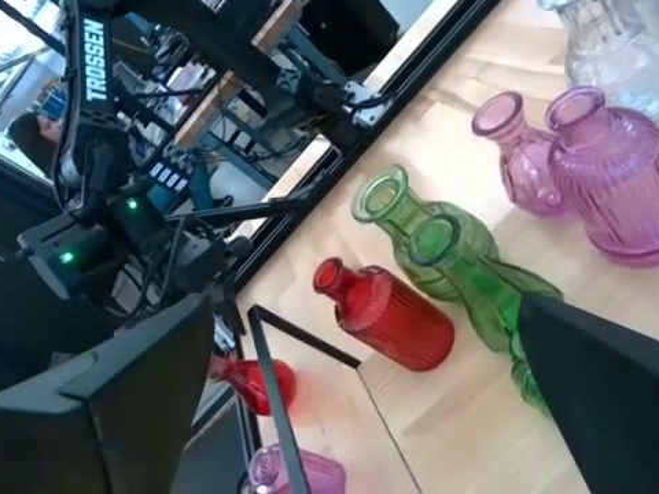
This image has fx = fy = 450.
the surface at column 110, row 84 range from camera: 17.8 inches
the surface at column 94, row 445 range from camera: 2.5 inches
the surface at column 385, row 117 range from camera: 27.8 inches
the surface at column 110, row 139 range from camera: 17.2 inches
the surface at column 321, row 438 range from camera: 18.8 inches
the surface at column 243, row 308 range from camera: 29.2 inches
